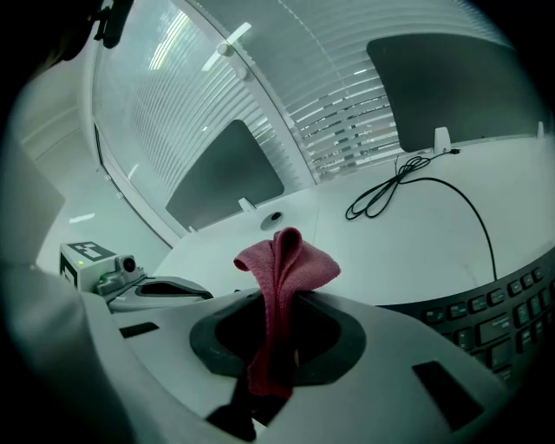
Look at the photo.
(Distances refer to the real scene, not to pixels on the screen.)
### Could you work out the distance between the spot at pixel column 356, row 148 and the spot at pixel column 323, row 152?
0.081 m

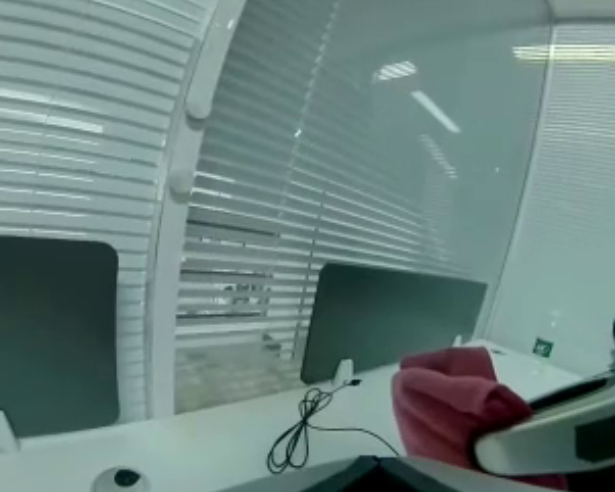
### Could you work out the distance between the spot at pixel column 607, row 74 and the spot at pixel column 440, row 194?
1.092 m

